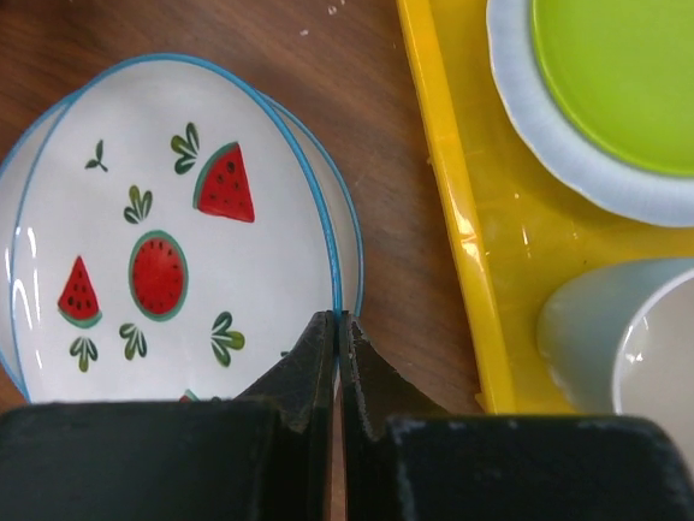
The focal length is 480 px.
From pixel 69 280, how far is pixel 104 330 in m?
0.031

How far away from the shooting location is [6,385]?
27.1 cm

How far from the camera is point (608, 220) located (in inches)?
9.83

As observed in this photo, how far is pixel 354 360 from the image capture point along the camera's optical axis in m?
0.100

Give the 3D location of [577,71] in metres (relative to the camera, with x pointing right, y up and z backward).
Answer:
(0.105, 0.086, -0.216)

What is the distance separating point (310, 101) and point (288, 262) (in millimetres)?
124

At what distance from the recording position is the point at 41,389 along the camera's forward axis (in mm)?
213

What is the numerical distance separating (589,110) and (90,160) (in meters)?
0.229

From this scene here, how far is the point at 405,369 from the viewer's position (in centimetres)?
25.9

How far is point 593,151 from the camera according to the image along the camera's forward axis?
214 millimetres

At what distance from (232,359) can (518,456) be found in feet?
0.540

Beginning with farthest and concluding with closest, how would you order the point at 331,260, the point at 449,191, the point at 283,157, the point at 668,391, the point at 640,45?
the point at 668,391, the point at 640,45, the point at 449,191, the point at 283,157, the point at 331,260

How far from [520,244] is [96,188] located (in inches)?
8.36

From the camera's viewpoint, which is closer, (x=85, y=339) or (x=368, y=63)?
(x=85, y=339)

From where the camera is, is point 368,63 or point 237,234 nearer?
point 237,234

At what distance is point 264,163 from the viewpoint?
0.575 ft

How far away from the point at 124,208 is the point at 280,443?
200 mm

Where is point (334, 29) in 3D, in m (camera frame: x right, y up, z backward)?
(-0.007, 0.125, -0.256)

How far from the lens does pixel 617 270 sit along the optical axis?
0.197 meters

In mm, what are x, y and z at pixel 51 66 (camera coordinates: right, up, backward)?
(-168, 110, -265)

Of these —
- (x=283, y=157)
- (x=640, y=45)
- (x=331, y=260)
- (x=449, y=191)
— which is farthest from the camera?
(x=640, y=45)

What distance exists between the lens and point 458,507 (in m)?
0.030

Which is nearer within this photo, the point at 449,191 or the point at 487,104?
the point at 449,191
